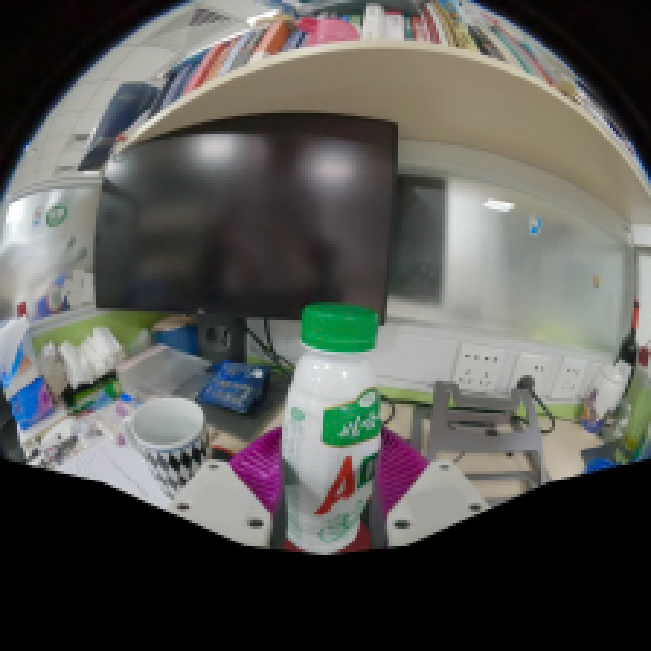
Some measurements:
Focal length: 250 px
For the bottle located at x=335, y=431 versus the monitor located at x=245, y=213, the deeper object is the monitor.
For pixel x=507, y=361 versus the bench located at x=225, y=443, the deeper object is pixel x=507, y=361.
For pixel x=515, y=231 versus pixel x=204, y=440, the deeper object is pixel x=515, y=231.
For pixel x=440, y=457 versus pixel x=178, y=303, the deeper object is pixel x=178, y=303.
The 3D distance between the bottle located at x=335, y=431 and the bench located at x=225, y=443 comes to 28.4 cm.
The camera is separated from pixel x=135, y=236 by 32.8 cm.
The estimated depth of pixel x=193, y=233 from the camera is 33.3 cm.
